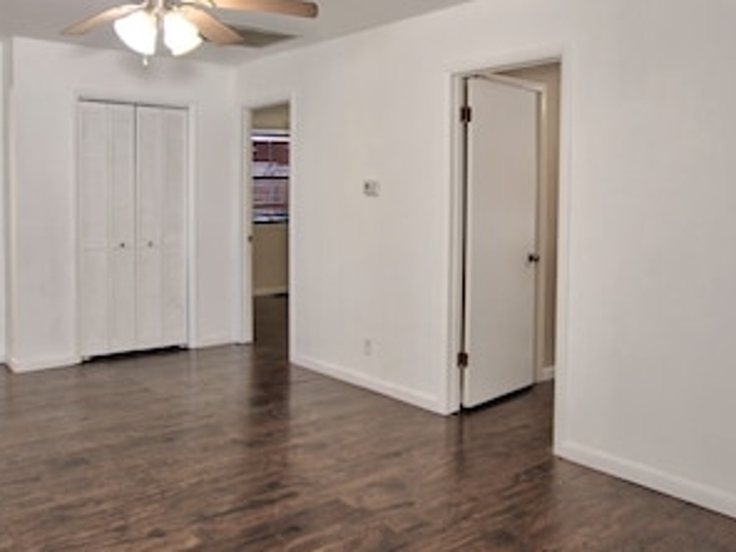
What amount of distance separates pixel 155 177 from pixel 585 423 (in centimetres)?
382

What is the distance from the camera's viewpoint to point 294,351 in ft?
18.4

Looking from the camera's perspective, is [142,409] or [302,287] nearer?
[142,409]

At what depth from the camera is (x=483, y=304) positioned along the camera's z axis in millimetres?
4506

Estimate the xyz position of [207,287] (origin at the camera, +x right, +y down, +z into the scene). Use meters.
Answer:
(-1.39, 0.08, 6.12)

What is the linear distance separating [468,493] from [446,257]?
4.84 feet

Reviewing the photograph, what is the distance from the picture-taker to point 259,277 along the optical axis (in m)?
8.97

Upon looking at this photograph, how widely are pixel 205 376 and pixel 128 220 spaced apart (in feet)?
4.75

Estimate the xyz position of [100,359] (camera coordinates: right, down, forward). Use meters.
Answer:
(-2.12, 0.64, 5.63)

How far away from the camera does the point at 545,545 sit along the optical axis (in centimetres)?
287

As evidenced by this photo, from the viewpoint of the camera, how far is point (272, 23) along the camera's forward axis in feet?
14.7

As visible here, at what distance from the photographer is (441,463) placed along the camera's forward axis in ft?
12.0

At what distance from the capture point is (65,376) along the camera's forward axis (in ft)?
16.8

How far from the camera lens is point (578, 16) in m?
3.48

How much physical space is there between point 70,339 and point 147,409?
4.60 ft

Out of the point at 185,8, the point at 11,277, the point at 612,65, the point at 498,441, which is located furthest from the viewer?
the point at 11,277

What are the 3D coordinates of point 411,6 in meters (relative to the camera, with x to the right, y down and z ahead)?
(0.25, -1.58, 4.07)

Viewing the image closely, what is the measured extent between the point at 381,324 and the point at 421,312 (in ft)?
1.32

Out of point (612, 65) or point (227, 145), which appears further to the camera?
point (227, 145)

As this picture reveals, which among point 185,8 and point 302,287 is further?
point 302,287

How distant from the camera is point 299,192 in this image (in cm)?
542

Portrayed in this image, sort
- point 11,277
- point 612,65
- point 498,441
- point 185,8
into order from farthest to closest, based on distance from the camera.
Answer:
point 11,277, point 498,441, point 612,65, point 185,8

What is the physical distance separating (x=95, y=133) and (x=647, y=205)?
160 inches
